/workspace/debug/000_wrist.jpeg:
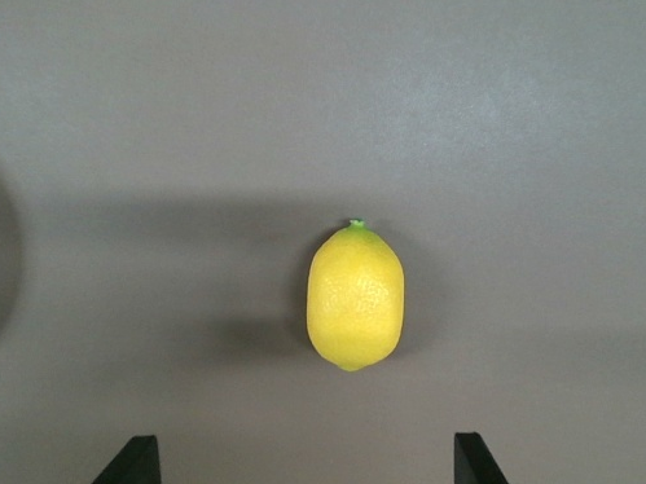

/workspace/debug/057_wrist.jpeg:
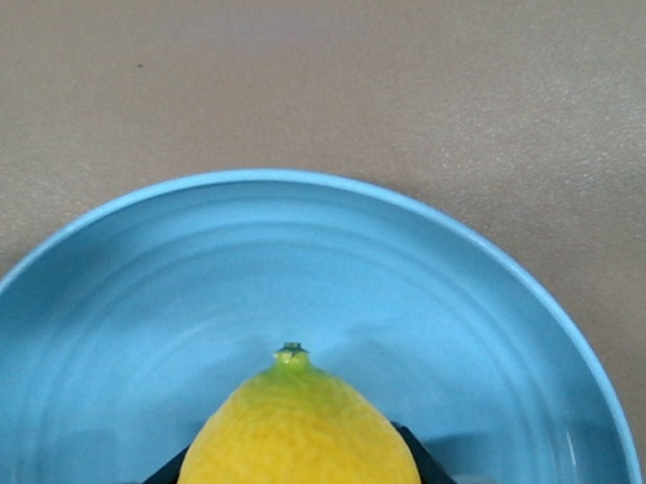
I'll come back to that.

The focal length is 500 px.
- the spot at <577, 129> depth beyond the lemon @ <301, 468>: 0.047 m
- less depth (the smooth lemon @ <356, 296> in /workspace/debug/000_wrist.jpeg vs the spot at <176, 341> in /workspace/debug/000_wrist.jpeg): the smooth lemon @ <356, 296> in /workspace/debug/000_wrist.jpeg
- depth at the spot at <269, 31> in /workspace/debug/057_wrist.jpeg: 0.154 m
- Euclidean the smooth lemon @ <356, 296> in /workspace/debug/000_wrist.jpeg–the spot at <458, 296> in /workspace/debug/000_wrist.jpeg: 0.088 m
